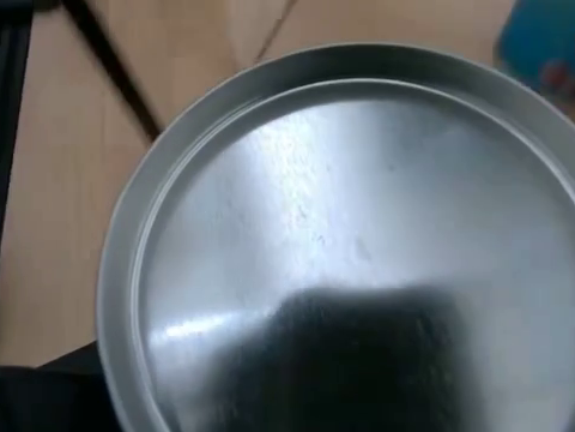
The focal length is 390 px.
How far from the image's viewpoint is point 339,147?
0.263 feet

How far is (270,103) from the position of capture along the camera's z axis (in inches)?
3.35

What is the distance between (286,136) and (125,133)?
0.20 meters

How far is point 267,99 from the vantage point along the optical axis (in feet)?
0.28

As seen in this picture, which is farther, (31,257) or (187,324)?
(31,257)

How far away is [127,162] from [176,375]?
203 mm

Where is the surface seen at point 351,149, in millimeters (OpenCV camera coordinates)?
(13, -14, 79)

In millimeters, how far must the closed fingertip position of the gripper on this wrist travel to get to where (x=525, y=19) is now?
166

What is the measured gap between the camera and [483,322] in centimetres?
6.4

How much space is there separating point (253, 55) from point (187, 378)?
0.799ft

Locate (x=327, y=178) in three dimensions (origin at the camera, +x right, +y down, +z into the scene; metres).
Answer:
(0.008, -0.008, 0.078)

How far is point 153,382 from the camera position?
0.06 m

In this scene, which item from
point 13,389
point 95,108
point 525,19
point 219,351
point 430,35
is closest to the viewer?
point 13,389

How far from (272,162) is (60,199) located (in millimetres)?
203

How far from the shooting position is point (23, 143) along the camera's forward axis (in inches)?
10.16

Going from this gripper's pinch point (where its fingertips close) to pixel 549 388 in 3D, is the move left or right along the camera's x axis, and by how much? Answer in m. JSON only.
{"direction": "right", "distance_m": 0.023}

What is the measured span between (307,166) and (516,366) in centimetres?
5.2

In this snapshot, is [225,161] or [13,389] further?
[225,161]

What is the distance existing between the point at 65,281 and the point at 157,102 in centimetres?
12.3

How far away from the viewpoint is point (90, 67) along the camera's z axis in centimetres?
28.1

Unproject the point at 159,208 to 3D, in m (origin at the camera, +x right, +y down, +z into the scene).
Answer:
(-0.025, -0.002, 0.078)

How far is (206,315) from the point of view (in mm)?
70

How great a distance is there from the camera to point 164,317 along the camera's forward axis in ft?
0.23

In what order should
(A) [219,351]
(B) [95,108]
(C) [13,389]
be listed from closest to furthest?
(C) [13,389]
(A) [219,351]
(B) [95,108]

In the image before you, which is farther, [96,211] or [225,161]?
[96,211]

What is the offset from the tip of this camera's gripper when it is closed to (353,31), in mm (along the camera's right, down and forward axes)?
(20, -127, 116)

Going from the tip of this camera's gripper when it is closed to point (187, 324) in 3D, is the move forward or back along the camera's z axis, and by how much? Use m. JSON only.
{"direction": "back", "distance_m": 0.037}
